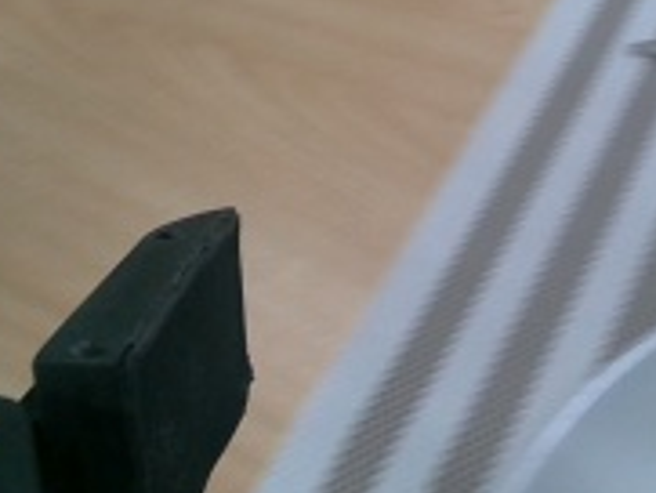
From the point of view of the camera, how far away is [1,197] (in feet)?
0.868

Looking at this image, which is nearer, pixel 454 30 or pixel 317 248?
pixel 317 248

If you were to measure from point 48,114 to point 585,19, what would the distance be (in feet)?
0.598

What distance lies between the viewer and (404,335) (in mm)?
197

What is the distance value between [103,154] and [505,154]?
0.129 m

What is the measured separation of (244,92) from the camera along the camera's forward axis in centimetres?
26.0

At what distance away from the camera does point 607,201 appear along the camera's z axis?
20.1 cm

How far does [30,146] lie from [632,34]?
19.8 cm

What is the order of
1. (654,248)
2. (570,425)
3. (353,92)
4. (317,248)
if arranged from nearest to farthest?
(570,425)
(654,248)
(317,248)
(353,92)

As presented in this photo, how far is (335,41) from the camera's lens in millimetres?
262

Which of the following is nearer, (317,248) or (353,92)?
(317,248)

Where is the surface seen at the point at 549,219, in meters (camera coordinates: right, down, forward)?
(0.059, -0.007, 0.203)

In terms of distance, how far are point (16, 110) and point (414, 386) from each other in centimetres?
18.0

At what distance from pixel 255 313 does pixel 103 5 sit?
0.157m

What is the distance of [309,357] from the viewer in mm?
202

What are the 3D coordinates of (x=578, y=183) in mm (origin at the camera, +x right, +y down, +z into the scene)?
(68, -17, 206)

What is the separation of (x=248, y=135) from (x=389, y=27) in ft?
0.195

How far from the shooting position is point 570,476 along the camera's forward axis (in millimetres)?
160

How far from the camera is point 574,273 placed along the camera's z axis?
193mm

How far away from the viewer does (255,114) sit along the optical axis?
253 mm

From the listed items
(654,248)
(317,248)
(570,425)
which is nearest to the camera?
(570,425)

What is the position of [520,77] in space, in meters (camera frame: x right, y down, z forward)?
(0.058, -0.051, 0.231)

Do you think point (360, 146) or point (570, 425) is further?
point (360, 146)
